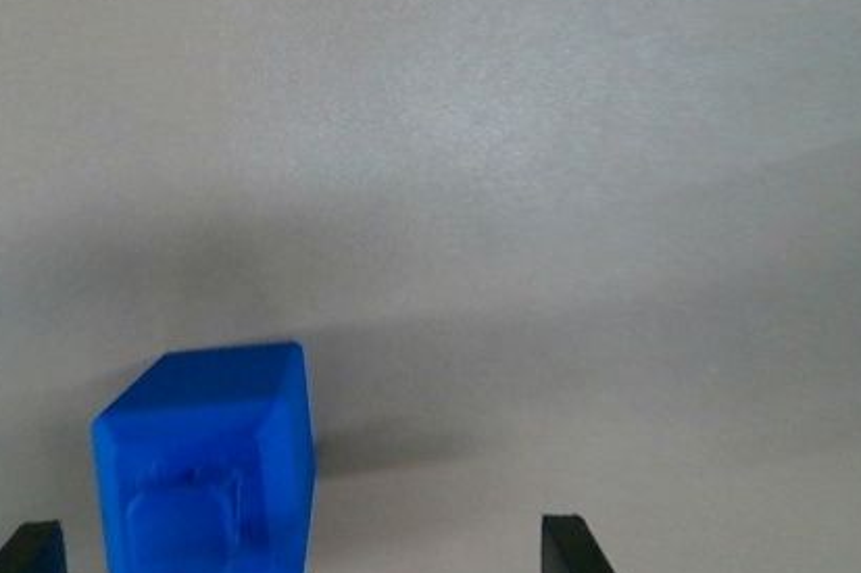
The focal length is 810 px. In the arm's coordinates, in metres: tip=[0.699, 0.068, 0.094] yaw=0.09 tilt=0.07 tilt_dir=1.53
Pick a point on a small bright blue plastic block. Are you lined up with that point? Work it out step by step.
Small bright blue plastic block: at (207, 449)
Going straight down, the gripper lands at: (330, 385)
Error right in the picture ≈ -0.026 m
Error up in the picture ≈ 0.002 m
Picture right, in the arm's axes = (cos(yaw), sin(yaw)) = (cos(0.09), sin(0.09)) = (0.996, 0.090)
Picture up, in the arm's axes = (-sin(yaw), cos(yaw)) = (-0.090, 0.996)
Move = error right * picture right + error up * picture up = -0.026 * (0.996, 0.090) + 0.002 * (-0.090, 0.996) = (-0.026, 0.000) m
Goal = tip + move = (0.699, 0.068) + (-0.026, 0.000) = (0.673, 0.068) m
Distance to move = sqrt((-0.026)^2 + 0.000^2) = 0.026 m
Lined up (within 0.02 m)? 0.026 >= 0.02, so no
